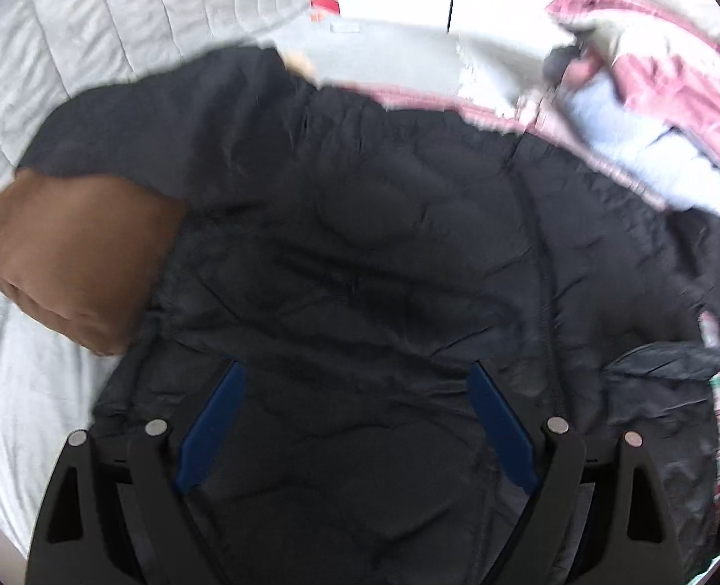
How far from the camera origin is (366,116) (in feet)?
0.96

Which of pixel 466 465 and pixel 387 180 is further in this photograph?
pixel 387 180

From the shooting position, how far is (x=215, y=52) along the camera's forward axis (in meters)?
0.23

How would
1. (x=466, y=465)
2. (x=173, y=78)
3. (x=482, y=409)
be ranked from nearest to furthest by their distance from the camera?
(x=482, y=409) < (x=466, y=465) < (x=173, y=78)

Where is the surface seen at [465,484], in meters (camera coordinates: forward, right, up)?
(0.141, 0.059, -0.106)

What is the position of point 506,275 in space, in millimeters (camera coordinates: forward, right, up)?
(218, 112, 13)

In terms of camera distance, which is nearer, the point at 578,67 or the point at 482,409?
the point at 482,409

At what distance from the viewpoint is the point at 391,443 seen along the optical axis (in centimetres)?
14.8

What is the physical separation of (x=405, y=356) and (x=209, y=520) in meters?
0.14

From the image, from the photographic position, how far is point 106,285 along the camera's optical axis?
0.564 feet

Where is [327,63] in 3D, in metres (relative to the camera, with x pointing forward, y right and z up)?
(0.569, -0.075, 0.527)

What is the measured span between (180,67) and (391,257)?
0.975 ft

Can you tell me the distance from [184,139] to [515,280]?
0.29 metres

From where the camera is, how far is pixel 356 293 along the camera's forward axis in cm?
18.5

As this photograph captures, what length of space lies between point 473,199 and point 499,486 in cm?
22.5

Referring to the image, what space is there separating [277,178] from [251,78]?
12.4 cm

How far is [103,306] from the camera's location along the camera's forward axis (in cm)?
17.2

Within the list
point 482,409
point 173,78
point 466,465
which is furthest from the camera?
point 173,78

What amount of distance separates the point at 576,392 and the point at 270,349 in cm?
20.6

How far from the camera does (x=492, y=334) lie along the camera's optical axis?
0.19m

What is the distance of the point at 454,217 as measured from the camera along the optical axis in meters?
0.23

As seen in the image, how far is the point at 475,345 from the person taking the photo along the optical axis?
0.18m
